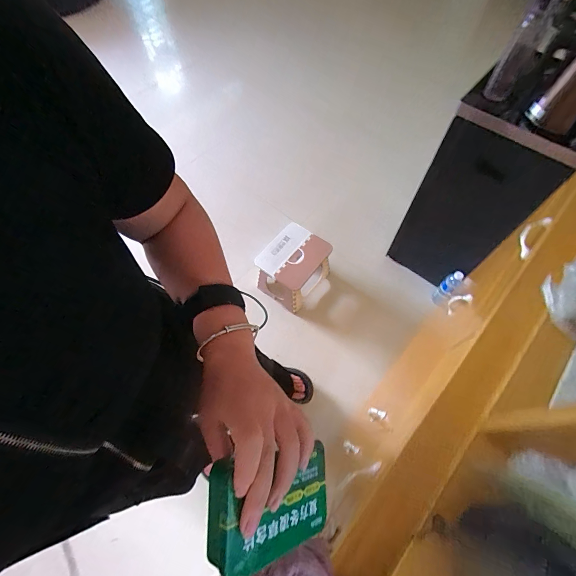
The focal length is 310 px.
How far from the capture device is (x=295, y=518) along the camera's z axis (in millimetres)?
249

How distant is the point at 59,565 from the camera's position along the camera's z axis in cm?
61.0

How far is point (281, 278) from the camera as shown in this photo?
1307 mm

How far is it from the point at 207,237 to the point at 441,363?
1.362 m

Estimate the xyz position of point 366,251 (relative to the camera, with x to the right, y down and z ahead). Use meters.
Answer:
(0.425, -0.198, 1.691)

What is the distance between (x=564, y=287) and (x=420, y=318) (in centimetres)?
114.0

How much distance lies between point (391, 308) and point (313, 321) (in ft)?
1.369

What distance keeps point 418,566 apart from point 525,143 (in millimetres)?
961

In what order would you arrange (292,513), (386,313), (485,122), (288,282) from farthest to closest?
(386,313)
(288,282)
(485,122)
(292,513)

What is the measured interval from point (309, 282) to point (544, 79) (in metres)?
1.007

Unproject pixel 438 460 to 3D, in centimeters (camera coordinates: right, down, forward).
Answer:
(17.5, 20.1, 36.4)

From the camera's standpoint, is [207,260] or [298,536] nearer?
[298,536]

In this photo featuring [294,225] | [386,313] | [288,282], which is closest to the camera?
[288,282]

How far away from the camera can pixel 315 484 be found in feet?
0.888

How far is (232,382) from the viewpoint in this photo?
26.2cm

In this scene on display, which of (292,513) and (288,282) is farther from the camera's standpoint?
(288,282)

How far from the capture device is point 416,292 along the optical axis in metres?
1.541

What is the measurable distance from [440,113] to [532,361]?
0.901 meters

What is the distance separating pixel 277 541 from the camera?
233 mm

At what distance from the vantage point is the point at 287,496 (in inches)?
9.76

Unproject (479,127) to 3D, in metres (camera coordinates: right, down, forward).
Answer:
(0.546, -0.457, 0.894)

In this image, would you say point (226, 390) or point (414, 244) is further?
point (414, 244)

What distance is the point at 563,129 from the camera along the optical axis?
2.803 ft
